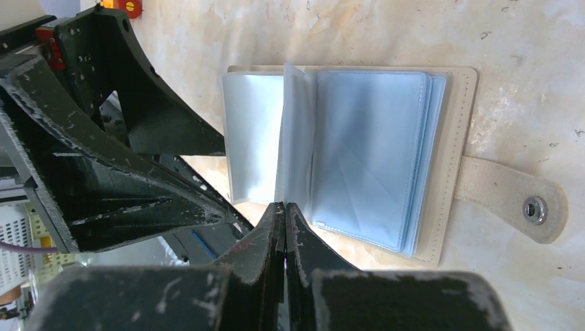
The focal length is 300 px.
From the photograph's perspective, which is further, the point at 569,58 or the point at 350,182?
the point at 350,182

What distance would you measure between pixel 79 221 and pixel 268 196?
0.113 m

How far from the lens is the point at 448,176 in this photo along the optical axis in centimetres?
15.0

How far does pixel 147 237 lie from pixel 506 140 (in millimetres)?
193

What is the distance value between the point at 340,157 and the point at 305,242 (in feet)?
0.307

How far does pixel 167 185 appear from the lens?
0.158 m

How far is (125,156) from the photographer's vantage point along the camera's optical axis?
0.480ft

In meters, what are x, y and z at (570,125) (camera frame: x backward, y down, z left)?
(-0.117, -0.017, -0.110)

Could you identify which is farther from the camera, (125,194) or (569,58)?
(125,194)

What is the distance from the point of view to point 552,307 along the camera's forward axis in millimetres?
128

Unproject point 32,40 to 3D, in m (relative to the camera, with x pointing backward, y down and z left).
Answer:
(-0.143, -0.061, 0.126)

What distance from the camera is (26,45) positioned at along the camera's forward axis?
0.451 ft

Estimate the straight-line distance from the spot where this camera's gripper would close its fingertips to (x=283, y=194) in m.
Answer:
0.009

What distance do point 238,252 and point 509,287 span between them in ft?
0.435

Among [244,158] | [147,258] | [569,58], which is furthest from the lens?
[147,258]

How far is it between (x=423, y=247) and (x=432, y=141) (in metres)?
0.059

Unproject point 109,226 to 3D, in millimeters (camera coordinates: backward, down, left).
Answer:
(-167, 33, 104)

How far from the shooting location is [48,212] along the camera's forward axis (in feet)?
0.462

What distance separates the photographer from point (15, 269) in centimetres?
68.5

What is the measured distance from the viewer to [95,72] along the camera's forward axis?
0.580ft

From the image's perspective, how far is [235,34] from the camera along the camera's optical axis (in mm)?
247

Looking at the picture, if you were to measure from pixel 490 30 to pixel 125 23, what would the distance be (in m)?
0.203

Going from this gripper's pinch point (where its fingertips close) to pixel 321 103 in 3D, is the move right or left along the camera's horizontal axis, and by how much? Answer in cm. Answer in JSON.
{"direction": "right", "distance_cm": 2.1}

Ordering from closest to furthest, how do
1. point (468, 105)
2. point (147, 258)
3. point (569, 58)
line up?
point (569, 58), point (468, 105), point (147, 258)

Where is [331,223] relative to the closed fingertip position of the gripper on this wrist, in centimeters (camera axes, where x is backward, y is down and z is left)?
(-4.2, 1.5, -2.9)

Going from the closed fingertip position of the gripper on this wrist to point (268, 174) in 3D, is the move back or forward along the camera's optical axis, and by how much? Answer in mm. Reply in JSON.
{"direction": "forward", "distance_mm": 63}
